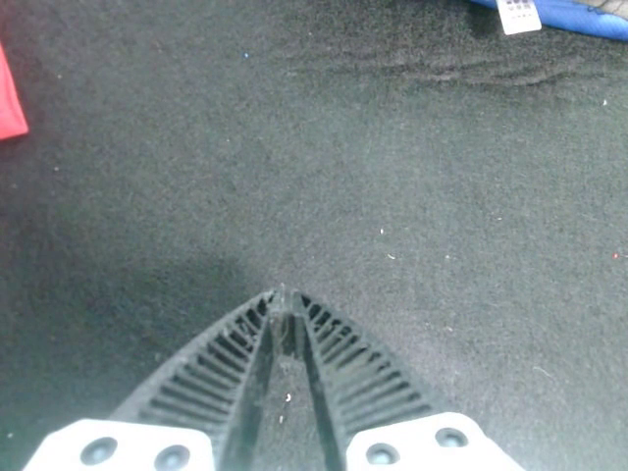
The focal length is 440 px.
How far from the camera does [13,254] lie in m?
0.145

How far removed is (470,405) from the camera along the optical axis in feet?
0.517

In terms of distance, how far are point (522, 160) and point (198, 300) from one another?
13.9 centimetres

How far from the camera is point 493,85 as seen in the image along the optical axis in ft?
0.623

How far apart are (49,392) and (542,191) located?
0.629 ft

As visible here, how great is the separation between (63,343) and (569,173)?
7.87 inches

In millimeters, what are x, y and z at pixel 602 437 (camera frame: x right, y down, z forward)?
(101, 74, 163)

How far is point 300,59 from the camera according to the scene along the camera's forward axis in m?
0.179

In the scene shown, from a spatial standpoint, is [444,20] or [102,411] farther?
[444,20]

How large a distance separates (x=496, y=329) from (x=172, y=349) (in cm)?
11.6

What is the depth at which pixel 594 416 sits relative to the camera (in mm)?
164

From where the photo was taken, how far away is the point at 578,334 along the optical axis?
0.171 metres

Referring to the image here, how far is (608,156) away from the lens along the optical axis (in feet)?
0.625

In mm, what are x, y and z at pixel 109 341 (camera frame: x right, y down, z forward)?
(-71, 34, 144)

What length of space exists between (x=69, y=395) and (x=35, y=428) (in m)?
0.013

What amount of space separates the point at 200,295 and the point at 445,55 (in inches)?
5.54

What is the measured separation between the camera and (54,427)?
136 mm

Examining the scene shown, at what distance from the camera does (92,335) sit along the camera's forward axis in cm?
14.4

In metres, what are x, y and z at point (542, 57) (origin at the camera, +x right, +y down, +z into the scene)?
(0.095, -0.079, 0.197)
